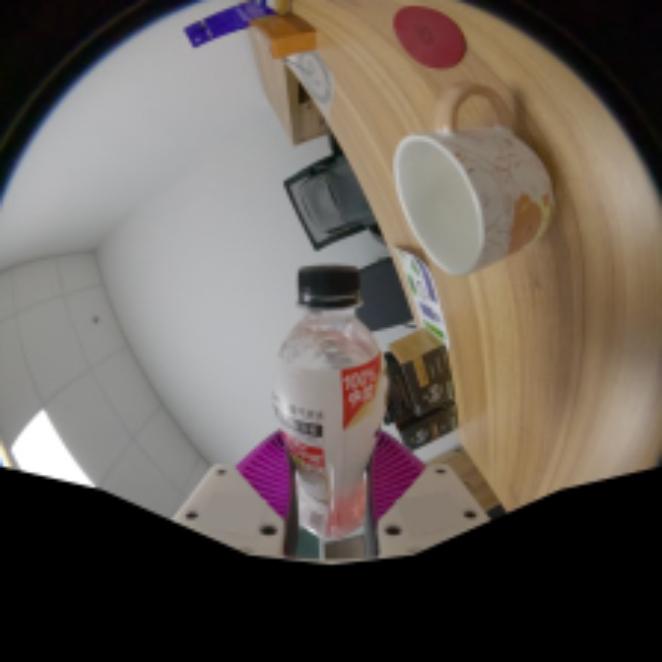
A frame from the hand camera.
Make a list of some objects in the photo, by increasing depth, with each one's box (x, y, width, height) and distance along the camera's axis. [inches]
white ceramic mug: [393, 83, 160, 192]; 3.7 in
black cardboard box: [390, 328, 65, 89]; 18.5 in
black cardboard box: [399, 402, 59, 47]; 21.2 in
black chair: [284, 136, 97, 115]; 41.2 in
black chair: [358, 257, 56, 74]; 54.8 in

